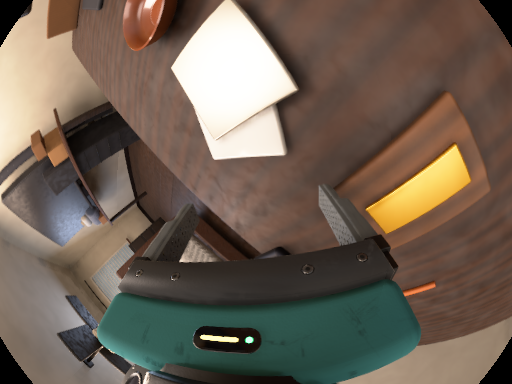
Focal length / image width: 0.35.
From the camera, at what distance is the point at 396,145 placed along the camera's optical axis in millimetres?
97

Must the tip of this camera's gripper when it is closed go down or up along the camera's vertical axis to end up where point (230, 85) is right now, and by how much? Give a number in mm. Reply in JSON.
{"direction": "up", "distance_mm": 105}

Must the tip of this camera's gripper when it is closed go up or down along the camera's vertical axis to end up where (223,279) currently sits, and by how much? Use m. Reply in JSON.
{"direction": "down", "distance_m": 0.020}

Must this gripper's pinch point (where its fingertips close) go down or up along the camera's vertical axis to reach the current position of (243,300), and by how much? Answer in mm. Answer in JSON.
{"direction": "down", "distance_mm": 23}

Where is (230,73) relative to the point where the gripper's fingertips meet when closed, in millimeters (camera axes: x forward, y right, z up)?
(-24, -22, 113)

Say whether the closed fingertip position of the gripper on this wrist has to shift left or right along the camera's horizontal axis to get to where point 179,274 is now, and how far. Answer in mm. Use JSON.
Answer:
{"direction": "left", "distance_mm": 30}

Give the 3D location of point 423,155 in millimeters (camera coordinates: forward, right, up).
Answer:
(86, 122, 27)

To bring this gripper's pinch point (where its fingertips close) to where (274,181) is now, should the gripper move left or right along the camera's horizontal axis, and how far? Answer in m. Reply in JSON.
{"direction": "right", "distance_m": 0.021}

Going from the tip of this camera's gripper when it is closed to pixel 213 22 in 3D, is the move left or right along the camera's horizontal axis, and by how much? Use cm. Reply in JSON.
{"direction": "left", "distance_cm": 3.7}

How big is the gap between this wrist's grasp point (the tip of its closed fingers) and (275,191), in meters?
0.056

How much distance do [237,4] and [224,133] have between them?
0.128m

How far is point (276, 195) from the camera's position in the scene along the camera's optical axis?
0.205 meters

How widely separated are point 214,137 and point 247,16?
0.127 m

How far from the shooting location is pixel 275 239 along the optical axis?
258 mm

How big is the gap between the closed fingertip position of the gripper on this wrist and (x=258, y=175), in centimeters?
5.8

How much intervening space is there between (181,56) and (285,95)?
0.125 metres

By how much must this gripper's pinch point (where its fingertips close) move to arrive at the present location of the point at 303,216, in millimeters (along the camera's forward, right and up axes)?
(50, 56, -18)

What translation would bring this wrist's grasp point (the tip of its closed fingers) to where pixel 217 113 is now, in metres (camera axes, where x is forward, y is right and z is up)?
(0.009, -0.038, 0.089)

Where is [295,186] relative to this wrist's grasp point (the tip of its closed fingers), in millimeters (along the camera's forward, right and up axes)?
(31, 42, 16)

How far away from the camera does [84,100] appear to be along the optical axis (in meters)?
1.115
